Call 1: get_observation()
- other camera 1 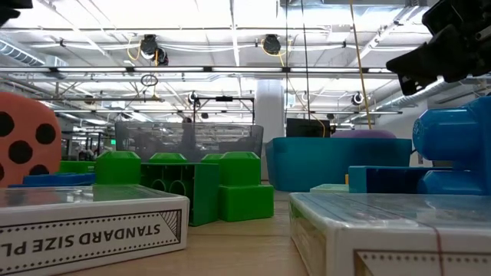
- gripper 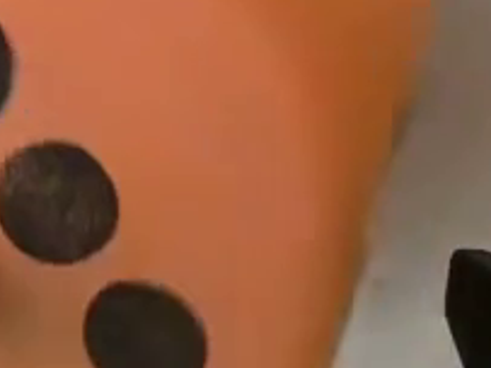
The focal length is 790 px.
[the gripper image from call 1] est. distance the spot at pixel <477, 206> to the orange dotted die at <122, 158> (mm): 92
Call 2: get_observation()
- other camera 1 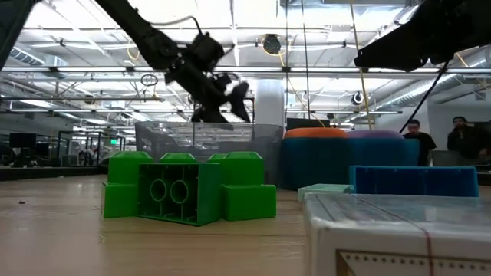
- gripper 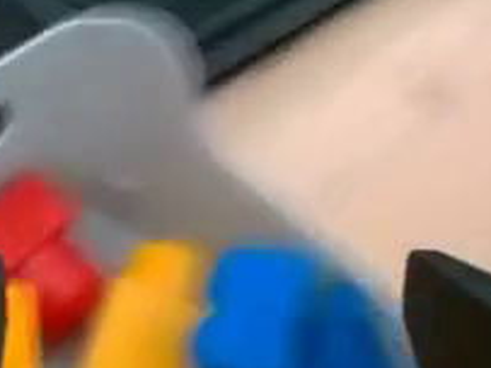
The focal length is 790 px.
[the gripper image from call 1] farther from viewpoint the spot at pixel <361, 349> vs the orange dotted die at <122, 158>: spot at pixel <361, 349>
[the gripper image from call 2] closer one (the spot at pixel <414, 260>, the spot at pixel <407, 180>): spot at pixel <414, 260>
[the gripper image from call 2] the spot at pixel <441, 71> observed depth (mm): 359
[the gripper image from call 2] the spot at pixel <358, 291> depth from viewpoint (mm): 204
